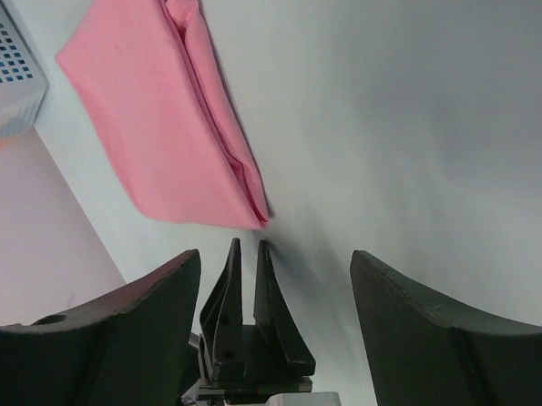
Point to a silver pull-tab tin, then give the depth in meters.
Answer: no silver pull-tab tin visible
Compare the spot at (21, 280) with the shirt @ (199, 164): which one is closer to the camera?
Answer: the shirt @ (199, 164)
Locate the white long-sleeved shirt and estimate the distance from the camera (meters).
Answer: not in this picture
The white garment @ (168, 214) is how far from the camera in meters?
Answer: white garment not visible
